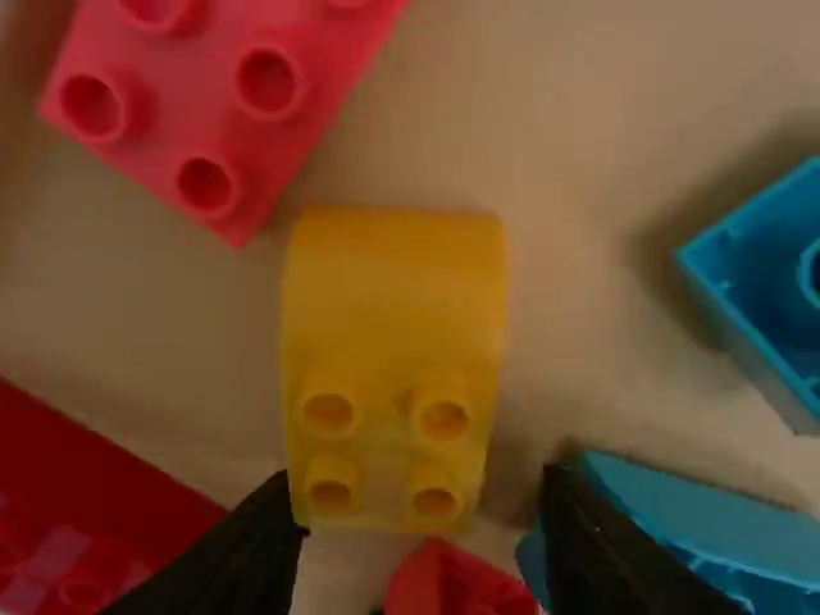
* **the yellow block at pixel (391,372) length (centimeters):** 5
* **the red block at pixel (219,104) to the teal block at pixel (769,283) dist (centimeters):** 8
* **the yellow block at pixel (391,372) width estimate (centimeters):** 3
